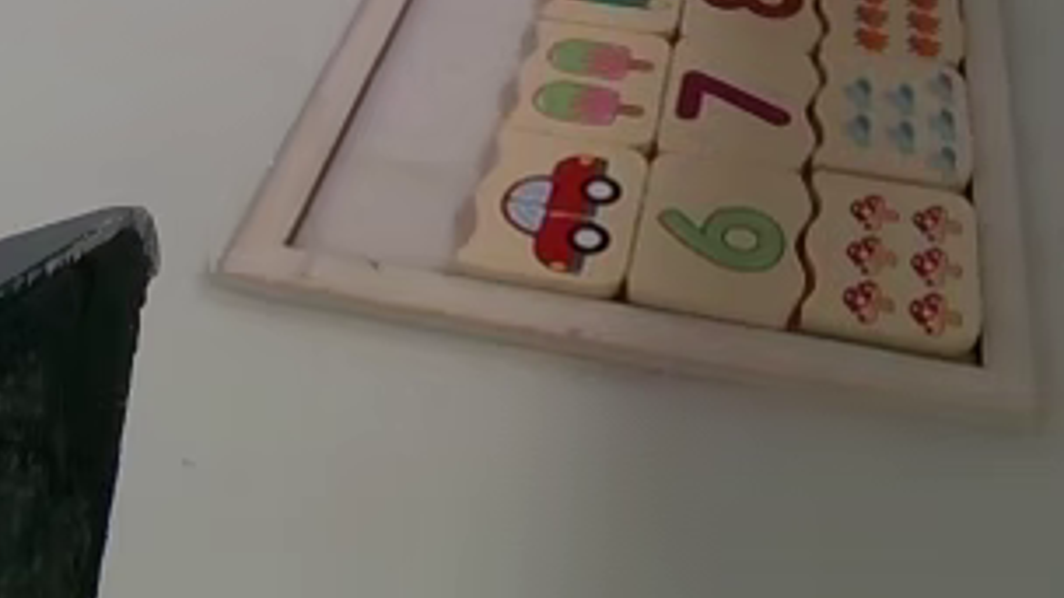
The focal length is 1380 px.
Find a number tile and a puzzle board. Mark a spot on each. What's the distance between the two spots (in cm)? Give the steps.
Number tile: pixel (890, 246), depth ≈ 23.0 cm
Puzzle board: pixel (666, 89), depth ≈ 26.1 cm
Difference across the image ≈ 4.3 cm
Depth difference = 26.1 − 23.0 = 3.1 cm
Straight-line distance = √(difference across the image² + depth difference²) = √(4.3² + 3.1²) = 5.3 cm
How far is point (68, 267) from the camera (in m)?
0.08
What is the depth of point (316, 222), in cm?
23.2
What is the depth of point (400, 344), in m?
0.21
